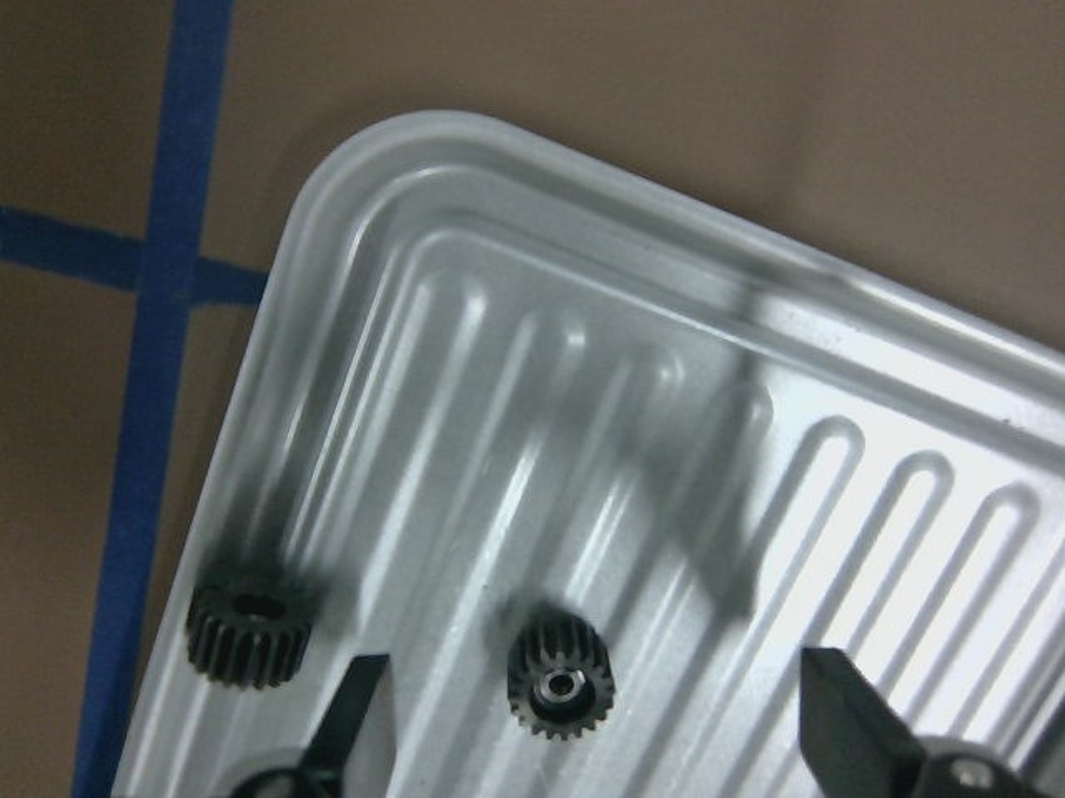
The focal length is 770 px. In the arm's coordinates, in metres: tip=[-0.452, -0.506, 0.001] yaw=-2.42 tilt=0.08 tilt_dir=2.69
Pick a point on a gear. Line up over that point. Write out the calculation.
Gear: at (559, 680)
Where the gripper would land: (592, 677)
Error right in the image ≈ -0.006 m
Error up in the image ≈ 0.002 m
Image right, in the arm's axes = (cos(yaw), sin(yaw)) = (cos(-2.42), sin(-2.42)) = (-0.751, -0.661)
Image up, in the arm's axes = (-sin(yaw), cos(yaw)) = (0.661, -0.751)
Move = error right × image right + error up × image up = -0.006 × (-0.751, -0.661) + 0.002 × (0.661, -0.751) = (0.006, 0.002) m
Target = tip + move = (-0.452, -0.506) + (0.006, 0.002) = (-0.446, -0.504) m
Length of the move = √(0.006² + 0.002²) = 0.006 m
Lined up already (within 0.02 m)? 0.006 < 0.02, so yes
